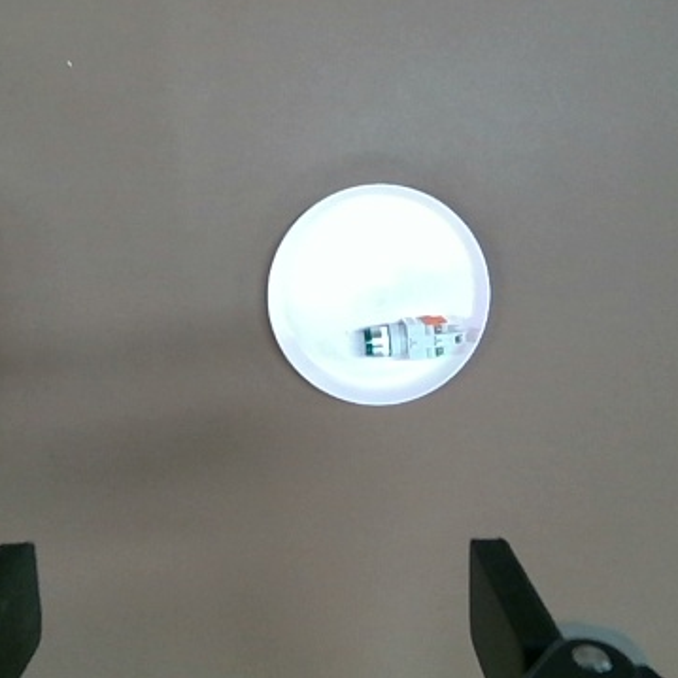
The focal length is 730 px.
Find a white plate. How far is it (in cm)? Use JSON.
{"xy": [380, 252], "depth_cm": 61.8}
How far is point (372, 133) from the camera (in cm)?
61.2
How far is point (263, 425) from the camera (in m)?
0.64
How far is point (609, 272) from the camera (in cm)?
62.4
